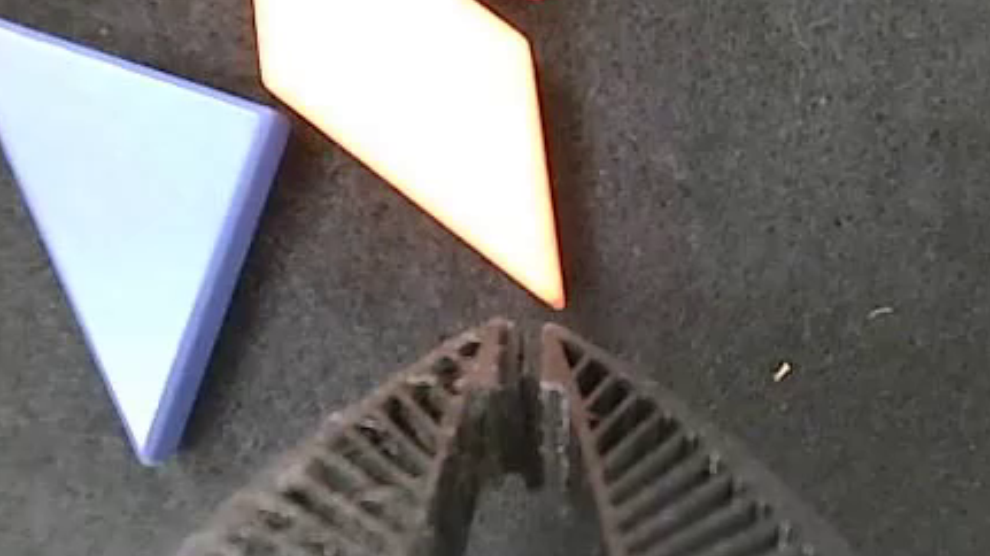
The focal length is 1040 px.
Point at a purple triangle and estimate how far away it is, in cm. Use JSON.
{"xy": [129, 189], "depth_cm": 13.2}
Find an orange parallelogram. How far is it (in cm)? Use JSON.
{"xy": [410, 67], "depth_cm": 13.1}
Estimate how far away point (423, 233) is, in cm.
13.8
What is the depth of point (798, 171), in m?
0.14
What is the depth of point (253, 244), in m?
0.14
